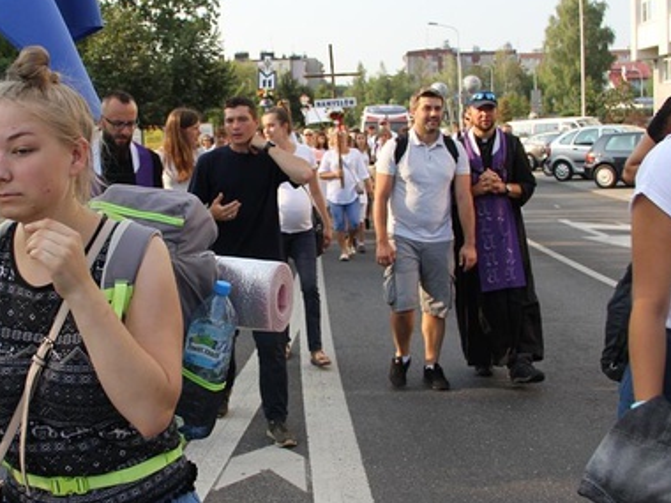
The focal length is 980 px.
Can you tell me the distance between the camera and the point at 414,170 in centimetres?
637

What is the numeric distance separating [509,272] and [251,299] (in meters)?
4.46

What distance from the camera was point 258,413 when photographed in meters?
5.94

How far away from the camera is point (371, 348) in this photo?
25.7ft

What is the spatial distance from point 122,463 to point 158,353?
0.24m

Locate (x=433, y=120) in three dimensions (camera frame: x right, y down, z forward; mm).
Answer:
(611, -822, 6234)

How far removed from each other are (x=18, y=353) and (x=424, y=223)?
473 cm

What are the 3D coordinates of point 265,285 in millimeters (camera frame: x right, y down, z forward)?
(-155, 74, 2173)

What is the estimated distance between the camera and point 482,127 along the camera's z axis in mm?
6546

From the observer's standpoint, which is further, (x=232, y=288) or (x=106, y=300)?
(x=232, y=288)

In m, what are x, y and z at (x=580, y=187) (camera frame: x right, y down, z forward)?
(7.36, -1.93, 30.53)

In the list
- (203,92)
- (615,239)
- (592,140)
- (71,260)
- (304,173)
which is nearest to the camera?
(71,260)

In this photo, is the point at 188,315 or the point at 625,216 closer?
the point at 188,315

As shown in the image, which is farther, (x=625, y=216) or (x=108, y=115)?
(x=625, y=216)

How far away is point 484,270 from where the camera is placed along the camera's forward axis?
649 cm

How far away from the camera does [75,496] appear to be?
6.12 ft

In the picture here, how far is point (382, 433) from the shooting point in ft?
18.1

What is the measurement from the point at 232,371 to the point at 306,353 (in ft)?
17.0

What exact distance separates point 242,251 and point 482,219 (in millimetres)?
1808

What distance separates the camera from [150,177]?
5932 mm

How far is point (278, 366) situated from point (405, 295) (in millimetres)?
1404

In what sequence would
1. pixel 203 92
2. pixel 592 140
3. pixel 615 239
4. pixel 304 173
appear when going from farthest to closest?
pixel 203 92 → pixel 592 140 → pixel 615 239 → pixel 304 173

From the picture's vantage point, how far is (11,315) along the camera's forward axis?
6.11 feet
